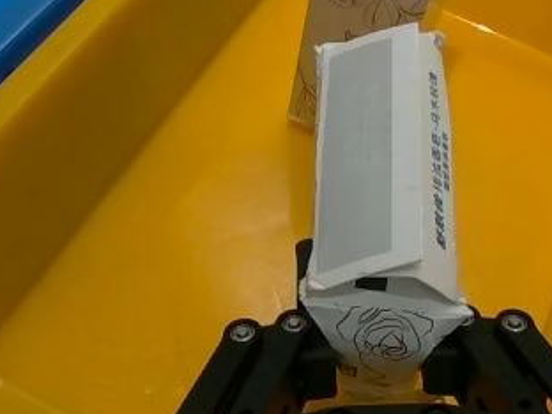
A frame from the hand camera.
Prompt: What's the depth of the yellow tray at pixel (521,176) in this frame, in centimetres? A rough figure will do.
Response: 26 cm

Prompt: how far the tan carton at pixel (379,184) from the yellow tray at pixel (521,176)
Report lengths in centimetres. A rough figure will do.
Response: 14 cm

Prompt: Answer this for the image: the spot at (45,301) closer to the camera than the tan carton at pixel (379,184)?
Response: no

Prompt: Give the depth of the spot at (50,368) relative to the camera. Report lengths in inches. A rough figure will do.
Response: 9 in

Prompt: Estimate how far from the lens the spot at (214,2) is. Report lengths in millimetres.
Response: 258 mm

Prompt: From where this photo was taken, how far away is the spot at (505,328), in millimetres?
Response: 144 mm

